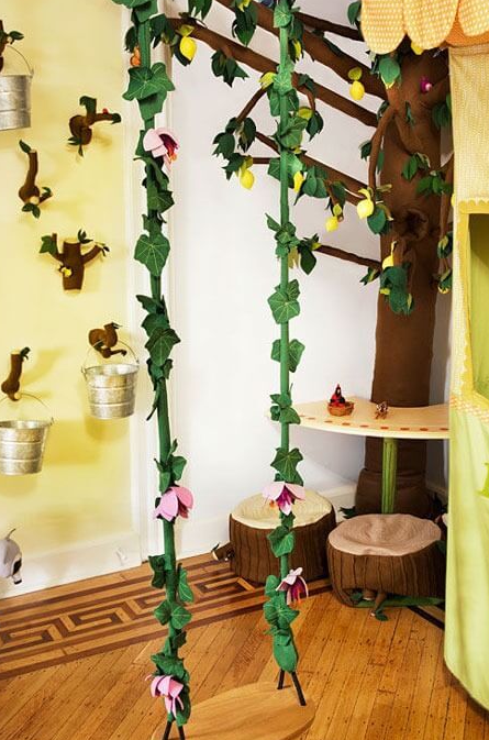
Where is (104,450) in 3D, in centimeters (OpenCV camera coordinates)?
(-55, 32, 397)

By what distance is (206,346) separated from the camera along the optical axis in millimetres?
4100

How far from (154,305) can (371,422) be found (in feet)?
5.65

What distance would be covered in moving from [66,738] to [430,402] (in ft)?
7.41

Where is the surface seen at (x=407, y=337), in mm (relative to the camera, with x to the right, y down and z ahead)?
(670, -136, 4105)

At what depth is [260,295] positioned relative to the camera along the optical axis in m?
4.17

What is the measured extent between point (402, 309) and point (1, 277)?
147cm

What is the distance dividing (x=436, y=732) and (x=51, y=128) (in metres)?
2.45

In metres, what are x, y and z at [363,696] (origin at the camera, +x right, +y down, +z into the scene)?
(0.37, 1.01, 3.11)

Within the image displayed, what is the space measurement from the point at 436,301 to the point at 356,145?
76cm

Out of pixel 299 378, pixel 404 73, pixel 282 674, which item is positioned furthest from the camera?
pixel 299 378

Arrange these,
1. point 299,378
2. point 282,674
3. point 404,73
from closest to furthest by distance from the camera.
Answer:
point 282,674 → point 404,73 → point 299,378

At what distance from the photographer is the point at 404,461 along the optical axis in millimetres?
4226

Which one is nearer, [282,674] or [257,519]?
[282,674]

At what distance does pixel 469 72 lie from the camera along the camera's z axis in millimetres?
2778

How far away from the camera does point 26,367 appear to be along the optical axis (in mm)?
3767

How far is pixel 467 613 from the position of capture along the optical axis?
118 inches

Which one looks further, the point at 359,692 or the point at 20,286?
the point at 20,286

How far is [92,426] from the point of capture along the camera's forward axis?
3.93m

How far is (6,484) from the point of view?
3784 mm

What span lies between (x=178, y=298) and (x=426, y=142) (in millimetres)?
1145

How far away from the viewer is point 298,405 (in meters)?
4.17

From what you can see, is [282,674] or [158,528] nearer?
[282,674]
